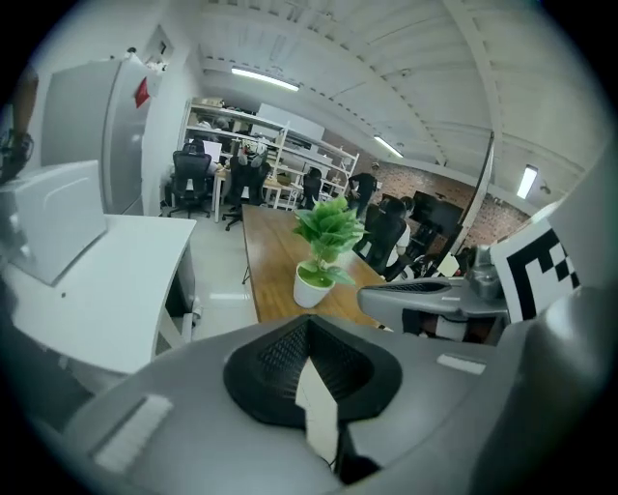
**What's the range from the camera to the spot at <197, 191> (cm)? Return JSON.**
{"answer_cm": 190.1}

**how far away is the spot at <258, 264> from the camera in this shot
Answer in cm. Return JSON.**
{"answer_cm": 48.1}

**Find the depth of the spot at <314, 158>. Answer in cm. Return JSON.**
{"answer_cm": 361.3}

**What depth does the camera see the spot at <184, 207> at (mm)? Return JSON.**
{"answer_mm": 1979}

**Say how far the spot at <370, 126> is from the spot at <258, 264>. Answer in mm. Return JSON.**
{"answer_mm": 4891}

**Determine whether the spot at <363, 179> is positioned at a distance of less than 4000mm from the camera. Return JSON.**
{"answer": true}

